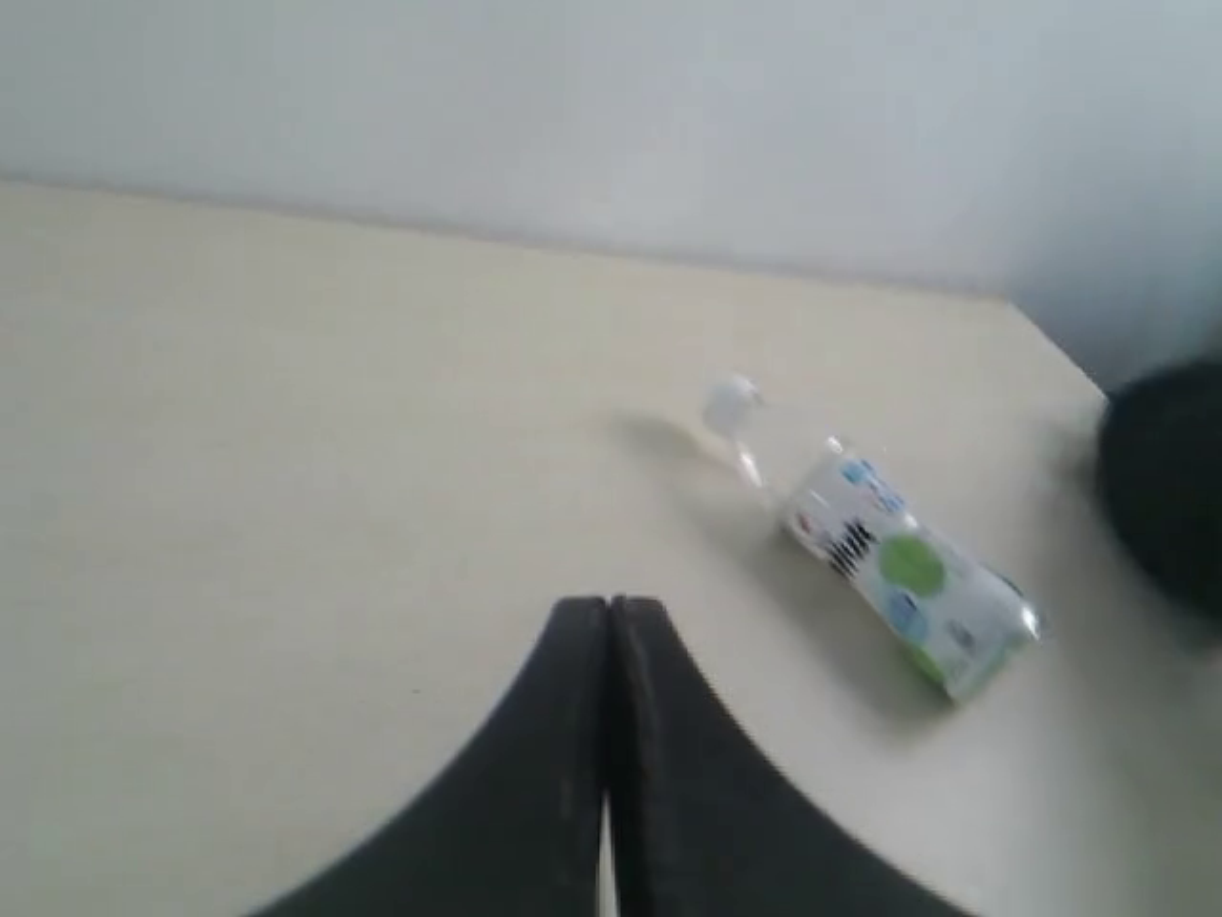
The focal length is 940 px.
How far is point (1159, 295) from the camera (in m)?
1.171
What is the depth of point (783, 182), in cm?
80.5
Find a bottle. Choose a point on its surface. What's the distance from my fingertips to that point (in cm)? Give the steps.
Where the fingertips would meet: pixel (620, 666), depth ~ 12.0 cm
Bottle: pixel (961, 619), depth ~ 52.5 cm
Forward = object depth - fingertip depth = 52.5 - 12.0 = 40.5 cm
Right of the fingertips ~ 19.5 cm
Down from the fingertips ~ 8.1 cm
Distance = sqrt(forward**2 + right**2 + down**2) = sqrt(40.5**2 + 19.5**2 + 8.1**2) = 45.7 cm
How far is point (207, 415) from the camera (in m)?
0.480
